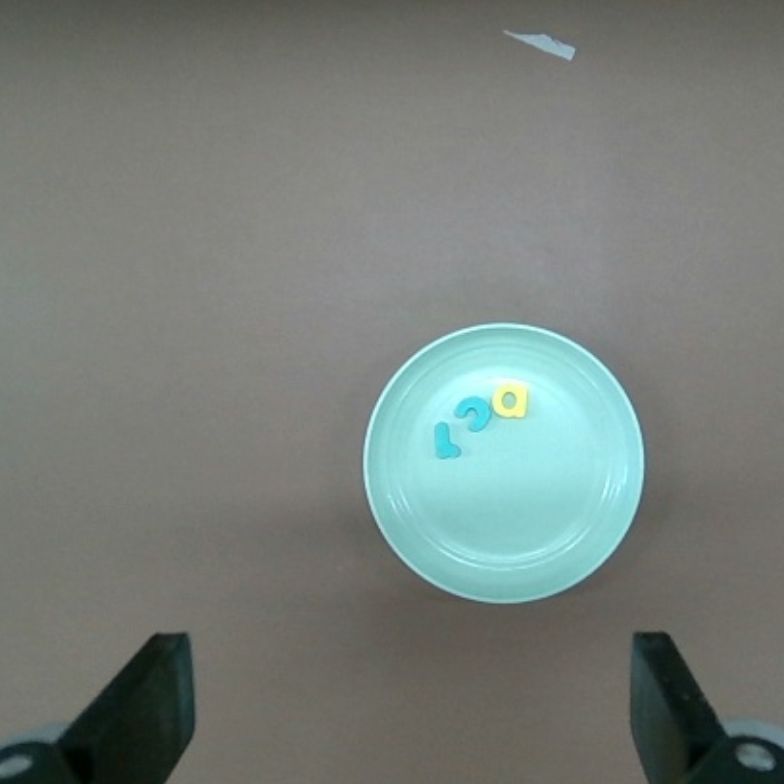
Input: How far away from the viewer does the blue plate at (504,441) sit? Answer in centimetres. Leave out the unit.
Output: 54.4
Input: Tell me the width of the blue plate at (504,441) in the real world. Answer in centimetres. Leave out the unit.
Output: 19.7
